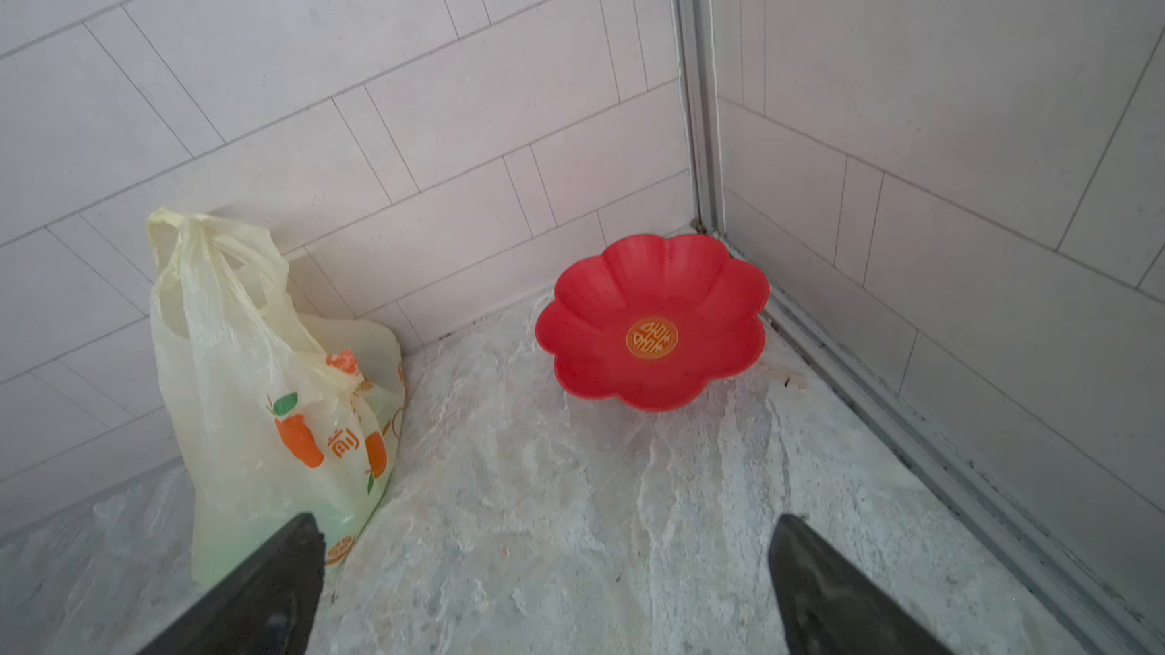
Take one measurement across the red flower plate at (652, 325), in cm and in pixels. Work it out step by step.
True span ≈ 24.1 cm
Edges: (555, 373), (756, 268)
Span in the image = √((756 − 555)² + (373 − 268)²) = 227 px
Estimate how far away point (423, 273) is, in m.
0.62
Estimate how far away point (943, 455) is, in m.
0.39
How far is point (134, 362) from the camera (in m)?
0.58
